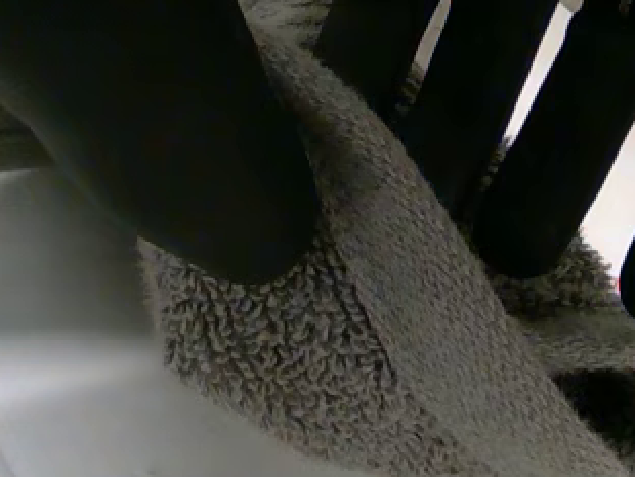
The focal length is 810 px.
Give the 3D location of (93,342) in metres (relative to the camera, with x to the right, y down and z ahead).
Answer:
(-0.048, 0.023, 0.179)

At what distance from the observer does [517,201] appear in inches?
5.05

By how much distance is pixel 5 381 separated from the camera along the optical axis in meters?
0.17

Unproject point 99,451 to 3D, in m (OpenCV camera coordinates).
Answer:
(-0.043, 0.043, 0.164)

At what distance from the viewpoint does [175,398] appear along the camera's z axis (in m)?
0.18

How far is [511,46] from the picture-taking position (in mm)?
131

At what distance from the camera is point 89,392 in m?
0.17

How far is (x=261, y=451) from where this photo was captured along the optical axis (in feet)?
0.57

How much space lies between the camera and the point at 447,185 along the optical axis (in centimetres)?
13.2

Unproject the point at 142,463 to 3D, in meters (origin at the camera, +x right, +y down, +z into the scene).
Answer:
(-0.035, 0.046, 0.165)

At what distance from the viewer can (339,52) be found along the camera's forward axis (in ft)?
0.43

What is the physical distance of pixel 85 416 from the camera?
168 mm
